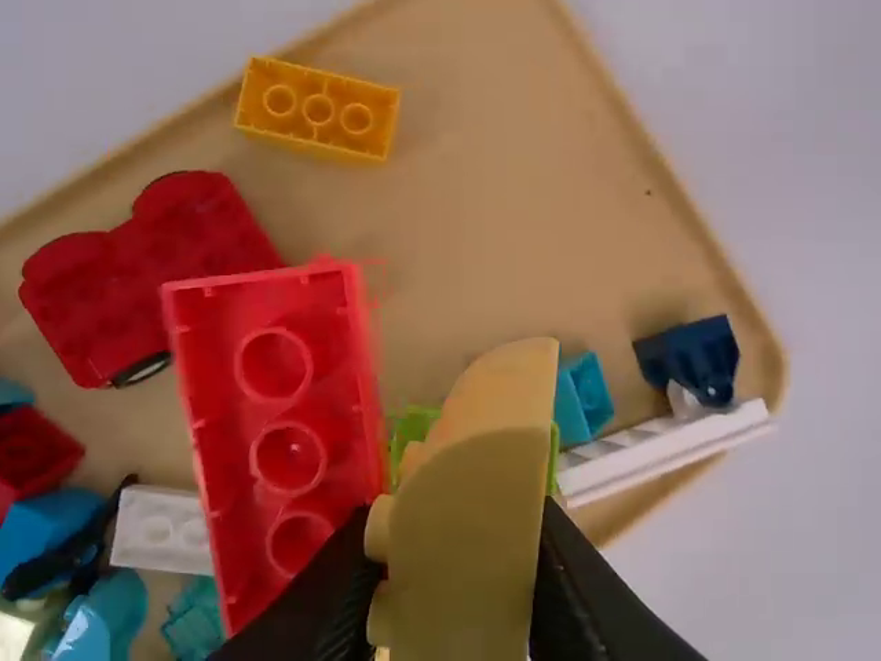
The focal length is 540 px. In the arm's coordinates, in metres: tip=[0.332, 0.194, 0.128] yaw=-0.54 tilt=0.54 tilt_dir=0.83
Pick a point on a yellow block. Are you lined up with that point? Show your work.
Yellow block: pixel (318, 108)
Going straight down, the gripper lands at: (455, 530)
Gap right in the picture ~ -0.043 m
Gap up in the picture ~ 0.146 m
Picture right, in the arm's axes = (cos(yaw), sin(yaw)) = (cos(-0.54), sin(-0.54)) = (0.858, -0.514)
Picture up, in the arm's axes = (-sin(yaw), cos(yaw)) = (0.514, 0.858)
Move = gap right * picture right + gap up * picture up = -0.043 * (0.858, -0.514) + 0.146 * (0.514, 0.858) = (0.038, 0.147) m
Target = tip + move = (0.332, 0.194) + (0.038, 0.147) = (0.370, 0.341) m
Distance to move = sqrt(0.038**2 + 0.147**2) = 0.152 m
Lined up (within 0.02 m)? 0.152 >= 0.02, so no
